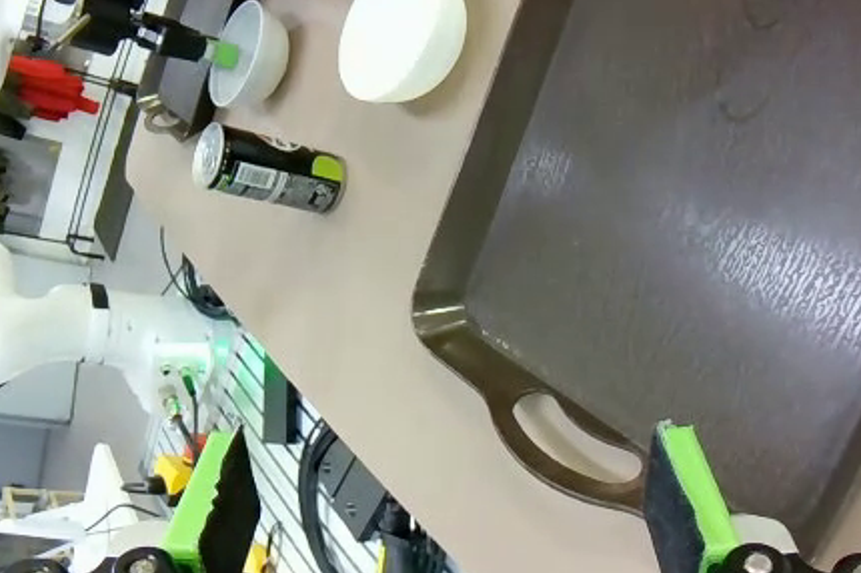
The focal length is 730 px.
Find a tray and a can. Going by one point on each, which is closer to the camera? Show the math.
Tray: pixel (703, 221), depth ≈ 33.9 cm
Can: pixel (251, 165), depth ≈ 53.2 cm
Compare the depths: 33.9 < 53.2
Closer to the camera: tray
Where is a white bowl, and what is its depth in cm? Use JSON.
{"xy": [405, 21], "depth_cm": 47.8}
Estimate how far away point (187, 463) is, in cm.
95.1
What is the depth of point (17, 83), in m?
3.79
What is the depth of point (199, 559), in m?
0.10
